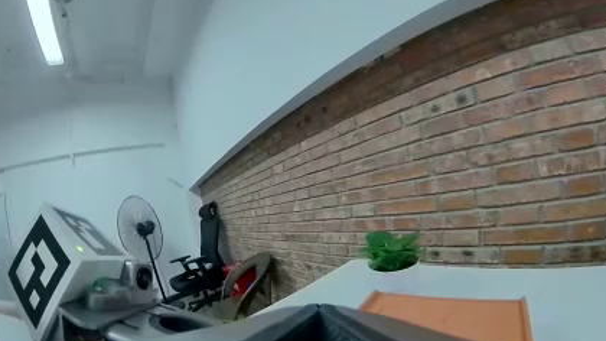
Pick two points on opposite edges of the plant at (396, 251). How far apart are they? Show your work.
True size ≈ 12.2 cm
Edge pixels: (361, 251), (420, 251)
Size in pixels = 420 − 361 = 59 px
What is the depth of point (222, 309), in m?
1.351
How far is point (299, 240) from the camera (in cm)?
127.4
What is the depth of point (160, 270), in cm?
256.3
